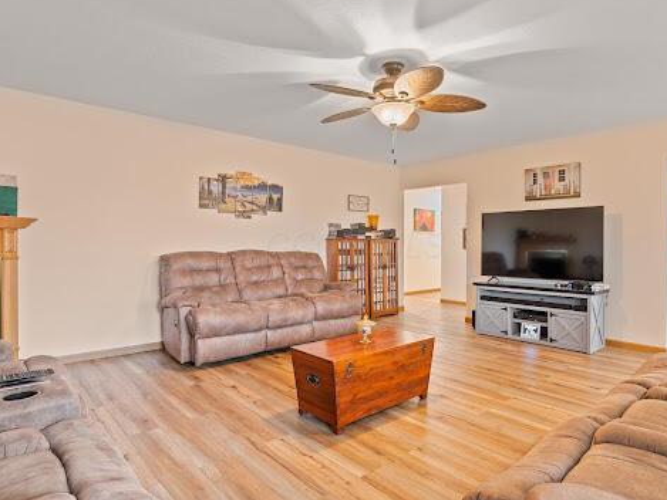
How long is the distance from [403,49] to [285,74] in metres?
0.99

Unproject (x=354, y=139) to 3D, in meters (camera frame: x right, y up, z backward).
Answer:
(0.28, 1.42, -5.32)

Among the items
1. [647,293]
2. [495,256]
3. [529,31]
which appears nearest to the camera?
[529,31]

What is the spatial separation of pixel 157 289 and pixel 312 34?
3274mm

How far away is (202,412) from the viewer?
294cm

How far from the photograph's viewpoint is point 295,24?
2.47 meters

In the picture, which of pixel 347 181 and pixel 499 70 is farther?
pixel 347 181

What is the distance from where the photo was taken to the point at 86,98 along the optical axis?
396cm

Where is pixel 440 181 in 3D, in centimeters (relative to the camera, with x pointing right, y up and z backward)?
(168, 108, -642)

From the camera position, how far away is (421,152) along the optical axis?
600 cm

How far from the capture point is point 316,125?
4.72 meters

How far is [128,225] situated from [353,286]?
2759 mm

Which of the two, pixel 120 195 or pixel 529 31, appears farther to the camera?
pixel 120 195

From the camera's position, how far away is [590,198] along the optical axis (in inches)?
187

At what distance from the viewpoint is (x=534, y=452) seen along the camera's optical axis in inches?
53.0

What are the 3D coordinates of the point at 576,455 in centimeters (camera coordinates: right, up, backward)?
(80, -67, -133)

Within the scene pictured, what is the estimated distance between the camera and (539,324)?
15.3ft

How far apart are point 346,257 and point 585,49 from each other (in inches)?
163

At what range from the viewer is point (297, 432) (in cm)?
261

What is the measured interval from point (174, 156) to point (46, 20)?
2.22m

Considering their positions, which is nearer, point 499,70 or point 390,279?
point 499,70

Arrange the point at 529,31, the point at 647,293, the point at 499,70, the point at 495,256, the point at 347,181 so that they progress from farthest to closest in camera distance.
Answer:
the point at 347,181 > the point at 495,256 > the point at 647,293 > the point at 499,70 > the point at 529,31

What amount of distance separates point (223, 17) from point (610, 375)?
162 inches
